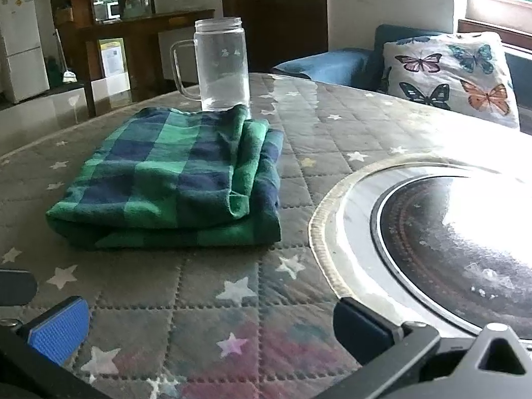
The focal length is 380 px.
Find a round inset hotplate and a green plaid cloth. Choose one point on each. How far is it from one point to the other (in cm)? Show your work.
Round inset hotplate: at (483, 252), depth ≈ 24.6 cm
Green plaid cloth: at (173, 179), depth ≈ 30.1 cm
Difference across the image ≈ 25.7 cm
Depth difference = 30.1 − 24.6 = 5.5 cm
Distance = √(difference across the image² + depth difference²) = √(25.7² + 5.5²) = 26.3 cm
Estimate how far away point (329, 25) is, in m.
2.030
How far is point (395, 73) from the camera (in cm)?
146.2
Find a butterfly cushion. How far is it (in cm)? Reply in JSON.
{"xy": [460, 73], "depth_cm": 128.5}
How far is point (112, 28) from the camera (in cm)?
237.8
